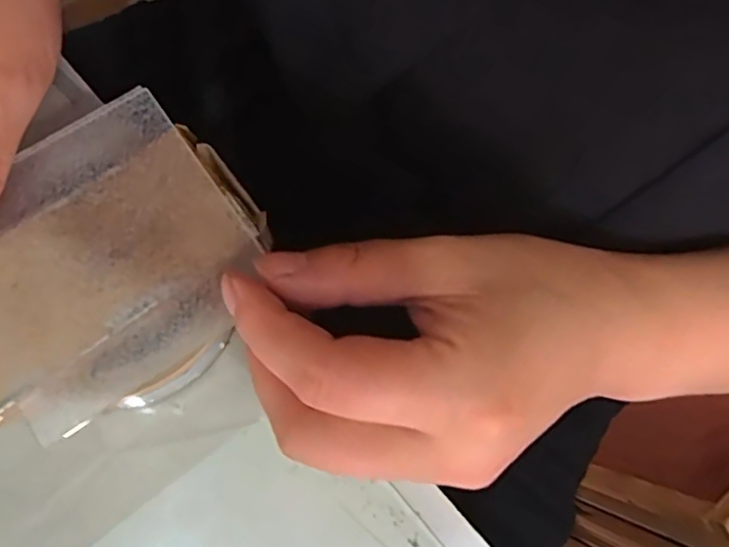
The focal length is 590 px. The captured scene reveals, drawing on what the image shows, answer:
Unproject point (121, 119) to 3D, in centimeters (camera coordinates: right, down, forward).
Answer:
(-8.6, -5.4, 19.5)

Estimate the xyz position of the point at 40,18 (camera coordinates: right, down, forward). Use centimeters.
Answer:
(-10.7, -8.5, 17.8)

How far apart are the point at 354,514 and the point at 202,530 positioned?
0.056 metres

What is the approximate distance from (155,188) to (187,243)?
2.3cm

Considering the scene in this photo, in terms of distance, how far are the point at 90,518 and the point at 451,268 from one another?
15.3 cm

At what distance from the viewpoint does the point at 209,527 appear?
0.213m

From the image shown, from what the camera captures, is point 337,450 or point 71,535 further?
point 71,535

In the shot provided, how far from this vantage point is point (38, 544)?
196 millimetres

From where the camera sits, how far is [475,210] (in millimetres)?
217

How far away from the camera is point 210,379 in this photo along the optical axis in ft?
0.730

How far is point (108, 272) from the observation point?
7.07 inches

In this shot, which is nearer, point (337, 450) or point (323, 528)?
point (337, 450)

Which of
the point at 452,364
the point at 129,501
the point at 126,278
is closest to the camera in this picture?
the point at 452,364

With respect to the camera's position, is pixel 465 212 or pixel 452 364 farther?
pixel 465 212

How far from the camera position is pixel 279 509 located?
220 millimetres

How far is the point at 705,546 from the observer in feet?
1.870

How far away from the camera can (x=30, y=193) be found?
0.593 feet

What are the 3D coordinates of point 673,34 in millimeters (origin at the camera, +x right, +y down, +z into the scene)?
(75, -61, 166)

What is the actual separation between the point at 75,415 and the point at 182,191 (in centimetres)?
8.0

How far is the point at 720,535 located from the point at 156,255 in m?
0.574

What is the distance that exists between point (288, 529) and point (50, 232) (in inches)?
5.38

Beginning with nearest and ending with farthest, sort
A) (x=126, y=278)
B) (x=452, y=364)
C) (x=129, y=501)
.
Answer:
1. (x=452, y=364)
2. (x=126, y=278)
3. (x=129, y=501)

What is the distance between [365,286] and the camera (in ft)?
0.596
